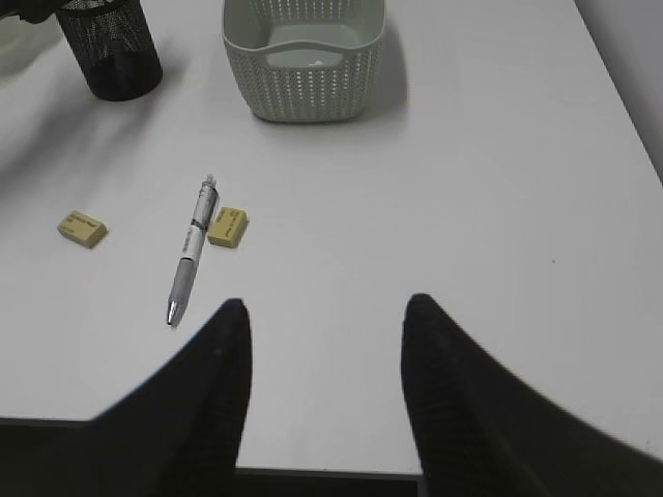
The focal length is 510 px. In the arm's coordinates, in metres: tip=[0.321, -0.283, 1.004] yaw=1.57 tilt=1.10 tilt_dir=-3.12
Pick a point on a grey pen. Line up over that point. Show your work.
Grey pen: pixel (208, 197)
Spot straight below the gripper: below the image
Offset right in the image ≈ -0.105 m
Offset up in the image ≈ 0.236 m
Image right, in the arm's axes = (cos(yaw), sin(yaw)) = (cos(1.57), sin(1.57)) = (0.001, 1.000)
Image up, in the arm's axes = (-sin(yaw), cos(yaw)) = (-1.000, 0.001)
Move = offset right · image right + offset up · image up = -0.105 · (0.001, 1.000) + 0.236 · (-1.000, 0.001) = (-0.236, -0.105) m
New position = tip + move = (0.321, -0.283) + (-0.236, -0.105) = (0.085, -0.388) m
Length of the move = √((-0.236)² + (-0.105)²) = 0.258 m
Already lined up (within 0.02 m)? 0.258 ≥ 0.02, so no
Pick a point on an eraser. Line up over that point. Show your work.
Eraser: pixel (84, 230)
Spot straight below the gripper: below the image
Offset right in the image ≈ -0.198 m
Offset up in the image ≈ 0.202 m
Image right, in the arm's axes = (cos(yaw), sin(yaw)) = (cos(1.57), sin(1.57)) = (0.001, 1.000)
Image up, in the arm's axes = (-sin(yaw), cos(yaw)) = (-1.000, 0.001)
Move = offset right · image right + offset up · image up = -0.198 · (0.001, 1.000) + 0.202 · (-1.000, 0.001) = (-0.202, -0.198) m
New position = tip + move = (0.321, -0.283) + (-0.202, -0.198) = (0.119, -0.481) m
Length of the move = √((-0.202)² + (-0.198)²) = 0.283 m
Already lined up (within 0.02 m)? 0.283 ≥ 0.02, so no
